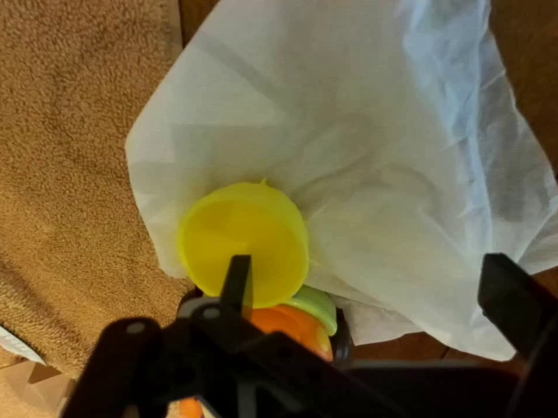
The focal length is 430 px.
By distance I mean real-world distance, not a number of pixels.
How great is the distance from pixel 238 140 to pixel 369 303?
10.6 cm

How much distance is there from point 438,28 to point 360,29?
0.026 metres

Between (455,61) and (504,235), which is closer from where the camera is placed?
(455,61)

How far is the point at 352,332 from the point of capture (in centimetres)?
23.9

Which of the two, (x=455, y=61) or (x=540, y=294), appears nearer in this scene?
(x=540, y=294)

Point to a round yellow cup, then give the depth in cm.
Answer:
(239,224), 18.3 cm

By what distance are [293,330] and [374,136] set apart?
10.1 cm

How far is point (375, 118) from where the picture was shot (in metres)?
0.174

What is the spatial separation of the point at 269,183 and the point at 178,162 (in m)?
0.043

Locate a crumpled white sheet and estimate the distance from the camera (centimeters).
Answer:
[354, 144], 18.5 centimeters

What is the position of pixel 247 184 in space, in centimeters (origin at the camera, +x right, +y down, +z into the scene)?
(-1.4, -1.1, 18.9)

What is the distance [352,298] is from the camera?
0.713ft

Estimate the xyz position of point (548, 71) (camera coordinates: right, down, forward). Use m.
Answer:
(0.106, -0.055, 0.167)

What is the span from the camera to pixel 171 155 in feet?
0.637

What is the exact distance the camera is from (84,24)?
0.174 m

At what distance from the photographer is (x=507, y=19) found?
0.158 m

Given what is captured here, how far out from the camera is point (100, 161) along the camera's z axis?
20.9 cm

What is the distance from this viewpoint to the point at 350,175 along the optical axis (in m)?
0.192

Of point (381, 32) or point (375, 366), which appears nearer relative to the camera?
point (375, 366)

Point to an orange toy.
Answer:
(288, 324)
